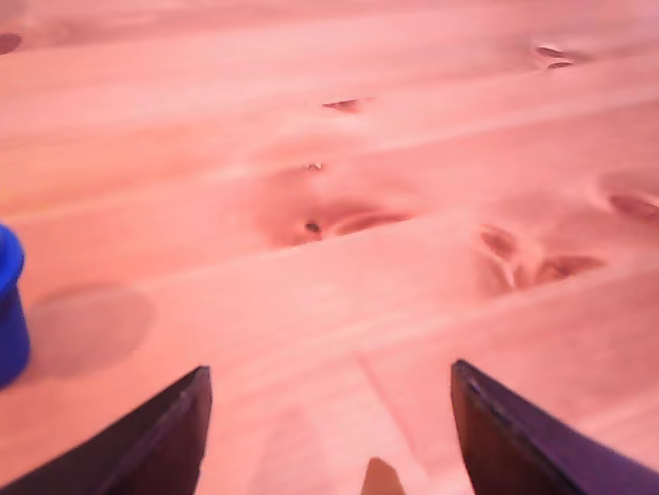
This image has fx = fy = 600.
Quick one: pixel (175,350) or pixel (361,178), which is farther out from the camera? Probably pixel (361,178).
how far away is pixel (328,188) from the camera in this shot Close to 23.6 centimeters.
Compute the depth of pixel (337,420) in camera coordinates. Depth: 15.8 centimeters.
